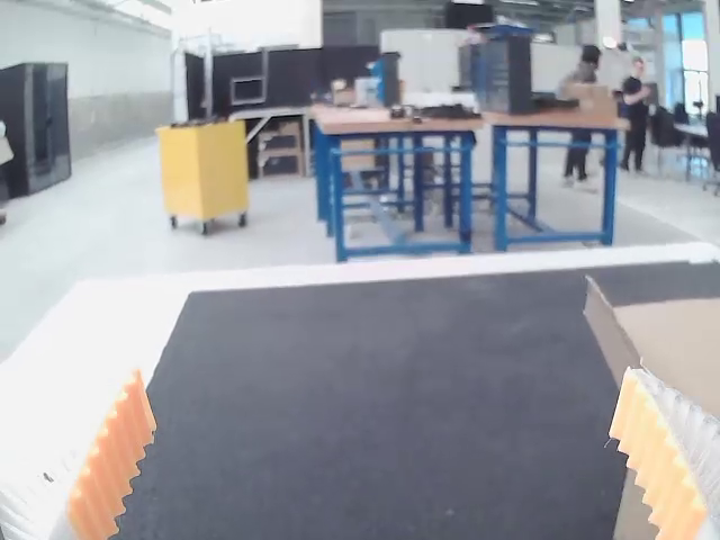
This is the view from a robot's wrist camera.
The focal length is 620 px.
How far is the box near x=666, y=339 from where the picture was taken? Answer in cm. It's about 43.2 cm away.
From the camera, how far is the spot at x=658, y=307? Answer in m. It's 0.460 m away.
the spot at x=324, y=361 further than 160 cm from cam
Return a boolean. false
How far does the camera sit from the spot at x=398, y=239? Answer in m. Somewhere near 3.825 m.
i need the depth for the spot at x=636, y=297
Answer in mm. Estimated at 912 mm.
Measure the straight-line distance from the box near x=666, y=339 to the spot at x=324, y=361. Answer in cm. Estimated: 41.0 cm.
